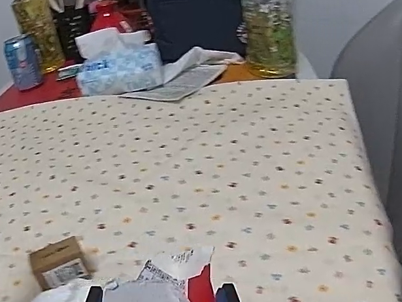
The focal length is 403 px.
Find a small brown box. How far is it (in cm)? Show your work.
Position in the image: (59, 262)
Endpoints: (32, 274), (84, 255)
Size in the image = √((84 - 32)² + (274 - 255)²) = 55 px
Real size ≈ 4.7 cm
Depth = focal length × real size / size in the image = 403 × 4.7 / 55 = 34.4 cm
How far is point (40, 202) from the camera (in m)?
0.452
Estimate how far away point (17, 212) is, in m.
0.445
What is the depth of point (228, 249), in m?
0.342
